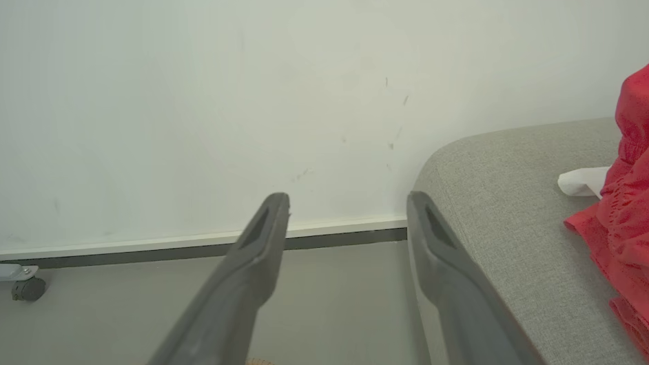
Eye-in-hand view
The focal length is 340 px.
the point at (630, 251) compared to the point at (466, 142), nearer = point at (630, 251)
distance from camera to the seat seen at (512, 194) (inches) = 14
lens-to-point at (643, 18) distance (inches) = 19
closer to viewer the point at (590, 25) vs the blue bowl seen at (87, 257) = No blue bowl in view
